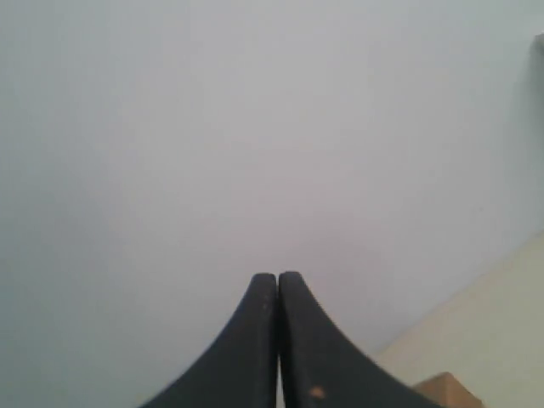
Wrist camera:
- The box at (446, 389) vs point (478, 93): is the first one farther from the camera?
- No
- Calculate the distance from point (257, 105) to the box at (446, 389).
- 47.1 cm
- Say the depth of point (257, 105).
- 67.4 cm
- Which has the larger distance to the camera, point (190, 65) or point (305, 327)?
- Point (190, 65)
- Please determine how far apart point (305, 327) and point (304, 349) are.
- 0.8 cm
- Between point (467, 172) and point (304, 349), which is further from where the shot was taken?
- Point (467, 172)
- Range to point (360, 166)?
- 66.6 cm
